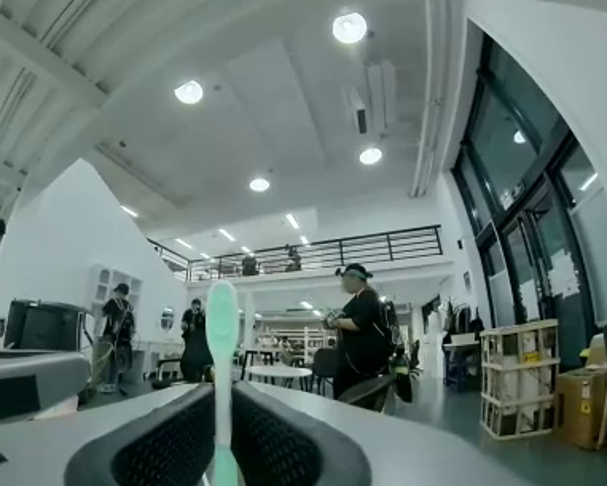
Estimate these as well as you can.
Q1. 3 metres — is the point at [54, 117] closer than that to the camera? Answer yes or no.
A1. yes

Q2. depth of the point at [451, 239]
Reply in plain English.
A2. 5.28 metres.

Q3. I need to know if the point at [195, 360] is closer than 3 metres to the camera. Answer yes or no.
A3. yes

Q4. Say whether the point at [150, 250] is located less than 3 metres from the camera that shot this. Answer yes or no.
A4. no

Q5. Estimate the camera's range to the point at [311, 206]. Reply in plain English.
A5. That's 6.59 metres.

Q6. Find the distance between the point at [67, 212] and the camera. Reply in plain English.
A6. Looks like 2.23 metres.

